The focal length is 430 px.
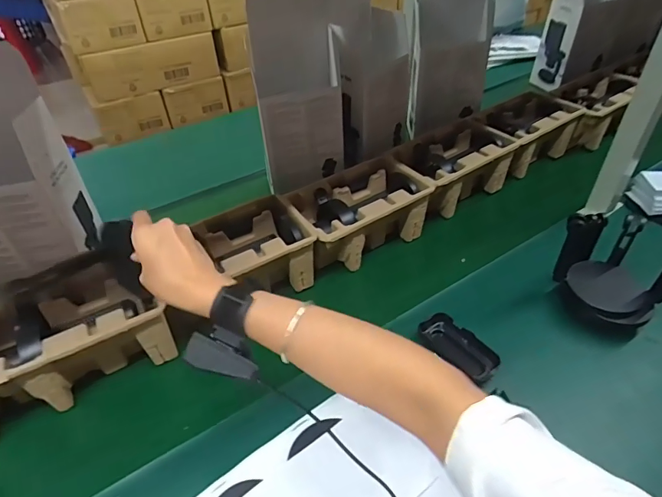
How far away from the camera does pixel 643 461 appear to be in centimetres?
50.5

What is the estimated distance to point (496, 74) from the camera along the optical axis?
1.420 meters

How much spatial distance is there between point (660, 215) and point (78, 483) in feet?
3.441

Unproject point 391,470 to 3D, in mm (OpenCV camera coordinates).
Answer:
(61, 224, 430)

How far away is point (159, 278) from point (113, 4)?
1551 millimetres

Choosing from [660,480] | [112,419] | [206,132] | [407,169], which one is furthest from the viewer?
[206,132]

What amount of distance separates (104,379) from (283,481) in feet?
1.115

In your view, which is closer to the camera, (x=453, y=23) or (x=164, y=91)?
(x=453, y=23)

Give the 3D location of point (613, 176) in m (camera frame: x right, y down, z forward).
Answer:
(0.497, -0.126, 0.748)

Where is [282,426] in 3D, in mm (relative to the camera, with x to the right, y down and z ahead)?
(-59, 217, 518)

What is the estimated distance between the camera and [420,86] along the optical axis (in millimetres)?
954

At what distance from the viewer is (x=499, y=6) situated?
1.567 metres

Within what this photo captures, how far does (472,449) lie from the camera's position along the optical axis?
0.890 feet

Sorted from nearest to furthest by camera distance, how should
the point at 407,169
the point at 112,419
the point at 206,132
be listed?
the point at 112,419, the point at 407,169, the point at 206,132

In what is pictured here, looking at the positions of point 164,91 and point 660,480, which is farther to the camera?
point 164,91

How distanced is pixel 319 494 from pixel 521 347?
355 millimetres

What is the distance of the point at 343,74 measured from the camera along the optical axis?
81.4 cm

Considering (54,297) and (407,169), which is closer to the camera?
(54,297)

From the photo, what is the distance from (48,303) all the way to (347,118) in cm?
60.4

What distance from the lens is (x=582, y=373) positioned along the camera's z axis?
0.552 metres

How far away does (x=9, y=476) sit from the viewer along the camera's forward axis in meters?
0.531

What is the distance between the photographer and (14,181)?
53.9cm

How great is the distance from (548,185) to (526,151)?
0.184 metres
